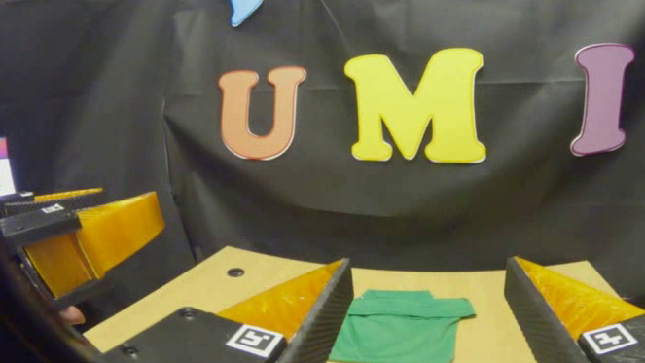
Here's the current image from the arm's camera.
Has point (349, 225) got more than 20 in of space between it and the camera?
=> Yes.
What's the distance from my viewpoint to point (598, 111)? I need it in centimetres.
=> 47.6 cm.
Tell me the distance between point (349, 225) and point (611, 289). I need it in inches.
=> They're about 28.7 in apart.
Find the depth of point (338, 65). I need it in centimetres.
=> Estimated at 78.3 cm.
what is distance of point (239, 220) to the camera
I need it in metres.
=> About 1.067 m.
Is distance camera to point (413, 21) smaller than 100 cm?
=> Yes.
